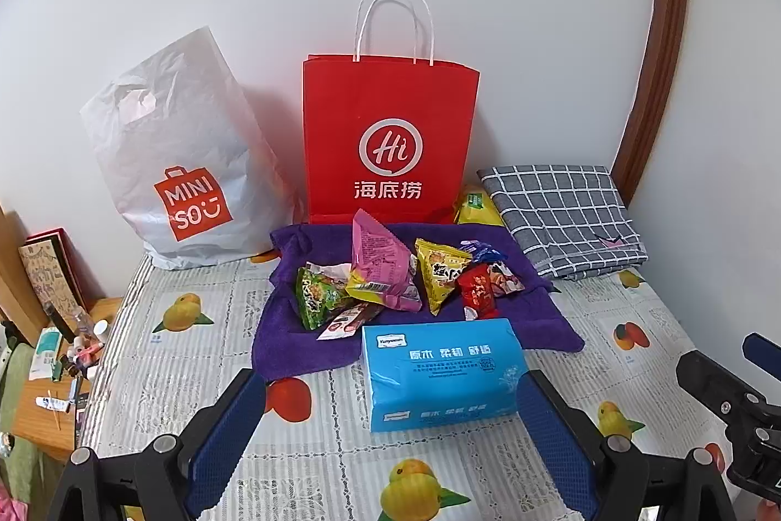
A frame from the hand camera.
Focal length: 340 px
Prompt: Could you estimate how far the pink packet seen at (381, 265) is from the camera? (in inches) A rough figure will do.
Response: 14 in

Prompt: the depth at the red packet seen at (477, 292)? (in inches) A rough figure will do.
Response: 16 in

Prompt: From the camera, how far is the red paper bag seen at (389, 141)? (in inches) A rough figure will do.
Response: 16 in

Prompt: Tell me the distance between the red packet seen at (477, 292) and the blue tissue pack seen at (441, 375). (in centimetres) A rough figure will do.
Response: 15 cm

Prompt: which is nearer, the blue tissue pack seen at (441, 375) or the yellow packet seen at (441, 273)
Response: the blue tissue pack

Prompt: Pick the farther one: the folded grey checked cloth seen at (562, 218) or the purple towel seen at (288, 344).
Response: the folded grey checked cloth

